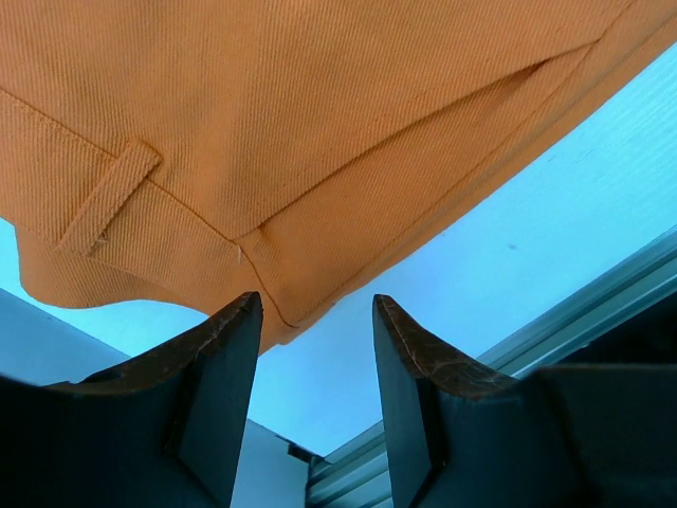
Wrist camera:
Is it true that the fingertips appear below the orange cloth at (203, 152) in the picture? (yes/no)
Yes.
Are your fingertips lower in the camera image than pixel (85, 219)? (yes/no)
Yes.
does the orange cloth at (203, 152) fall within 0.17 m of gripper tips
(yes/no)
Yes.
